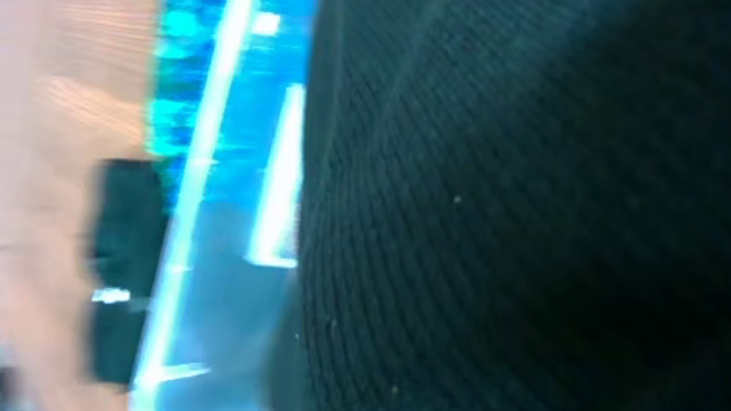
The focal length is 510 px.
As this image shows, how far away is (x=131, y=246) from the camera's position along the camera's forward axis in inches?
19.00

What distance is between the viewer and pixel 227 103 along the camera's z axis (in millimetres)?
223

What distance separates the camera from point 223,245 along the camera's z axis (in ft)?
0.791

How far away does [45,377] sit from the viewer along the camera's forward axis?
635 millimetres

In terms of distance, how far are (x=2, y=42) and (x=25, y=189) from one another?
18.7 centimetres

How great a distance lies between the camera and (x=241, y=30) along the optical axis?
218mm

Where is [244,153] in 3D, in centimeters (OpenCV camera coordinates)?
(-5.4, -2.3, 23.4)

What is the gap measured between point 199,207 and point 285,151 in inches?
1.86

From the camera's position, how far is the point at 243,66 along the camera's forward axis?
0.222 metres

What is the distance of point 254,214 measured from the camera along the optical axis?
0.812 ft

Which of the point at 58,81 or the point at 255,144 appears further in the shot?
the point at 58,81

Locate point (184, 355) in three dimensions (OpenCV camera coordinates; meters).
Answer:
(-0.087, 0.073, 0.245)

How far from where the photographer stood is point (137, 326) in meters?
0.482

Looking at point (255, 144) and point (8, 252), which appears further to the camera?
point (8, 252)

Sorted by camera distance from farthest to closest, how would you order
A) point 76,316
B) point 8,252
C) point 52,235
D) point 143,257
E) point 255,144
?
1. point 8,252
2. point 52,235
3. point 76,316
4. point 143,257
5. point 255,144

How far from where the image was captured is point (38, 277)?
26.32 inches

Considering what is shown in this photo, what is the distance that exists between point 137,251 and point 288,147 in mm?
300

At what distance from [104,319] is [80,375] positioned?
0.416 feet

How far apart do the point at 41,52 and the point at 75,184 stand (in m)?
0.213

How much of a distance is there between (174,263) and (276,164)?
6.5 centimetres

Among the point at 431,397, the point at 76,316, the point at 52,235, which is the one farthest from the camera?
the point at 52,235

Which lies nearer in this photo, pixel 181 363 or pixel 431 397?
pixel 431 397

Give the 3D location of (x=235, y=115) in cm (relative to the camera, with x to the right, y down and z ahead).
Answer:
(-5.6, -3.9, 22.6)
